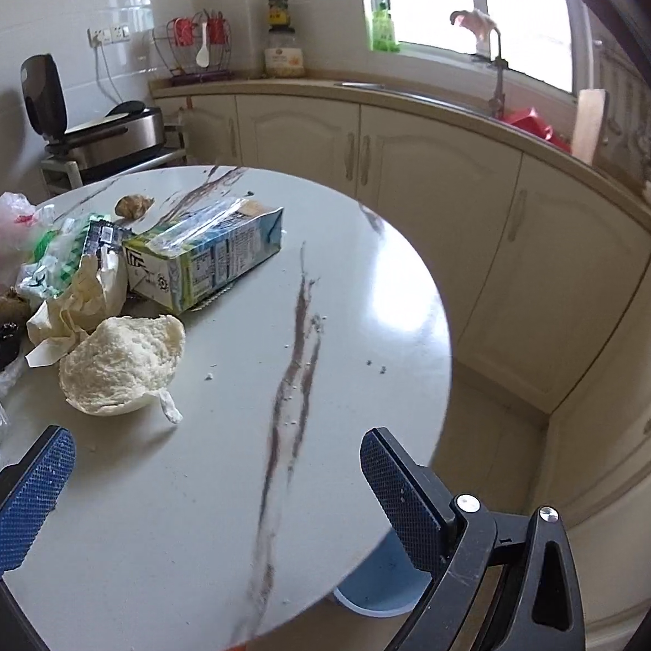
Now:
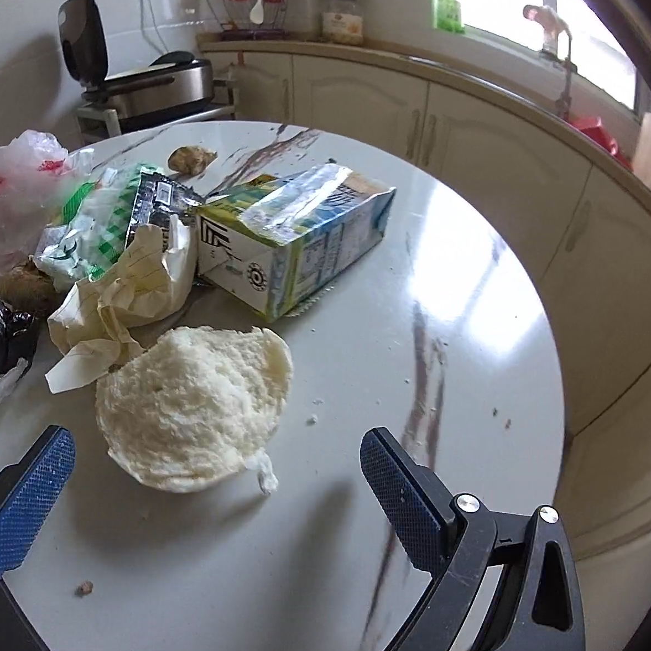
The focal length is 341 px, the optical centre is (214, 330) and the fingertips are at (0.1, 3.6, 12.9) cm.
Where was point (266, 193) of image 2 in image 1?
[171, 226]
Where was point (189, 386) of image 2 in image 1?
[113, 349]
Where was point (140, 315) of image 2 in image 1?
[86, 314]
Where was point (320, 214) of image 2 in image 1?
[207, 235]
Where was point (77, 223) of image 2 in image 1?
[45, 261]
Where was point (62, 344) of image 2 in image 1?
[37, 341]
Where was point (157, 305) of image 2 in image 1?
[96, 306]
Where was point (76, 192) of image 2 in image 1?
[43, 238]
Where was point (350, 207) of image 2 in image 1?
[233, 227]
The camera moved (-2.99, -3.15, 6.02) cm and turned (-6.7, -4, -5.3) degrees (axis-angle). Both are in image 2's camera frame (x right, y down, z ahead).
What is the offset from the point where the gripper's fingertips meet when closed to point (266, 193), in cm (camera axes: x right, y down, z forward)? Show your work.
Same point in image 1: (171, 226)
Lens distortion: too large to triangulate
Depth ≈ 14.7 cm
Right of the camera ≈ 2.4 cm
Down from the camera ≈ -6.3 cm
From the fingertips = (right, down, depth) - fingertips = (2.4, -6.3, 14.7) - (0.1, 3.6, 12.9) = (2.3, -9.9, 1.8) cm
Between the fingers? no
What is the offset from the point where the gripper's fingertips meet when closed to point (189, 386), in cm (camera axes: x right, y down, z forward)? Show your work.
Same point in image 1: (113, 349)
Lens distortion: small
With the camera's turn undone = (113, 349) rotated by (6.7, 4, 5.3) degrees = (139, 301)
Parallax in y = 301 - 386 = -85 px
Pixels from centre = 301 - 330 = -29 px
Depth = (focal length · move down - pixels from centre · move ahead) / parallax = (341 · (-3.15) - (-29) · 6.02) / (-85) = (-1074.15 - (-174.58)) / (-85) = -899.57 / (-85) = 10.6 cm
Right of the camera = (x - centre x) · depth / focal length = (189 - 214) · 10.6 / 341 = -0.8 cm
Down from the camera = (y - centre y) · depth / focal length = (386 - 330) · 10.6 / 341 = 1.7 cm
From the fingertips = (right, down, depth) - fingertips = (-0.8, 1.7, 10.6) - (0.1, 3.6, 12.9) = (-0.9, -1.9, -2.3) cm
Between the fingers? no
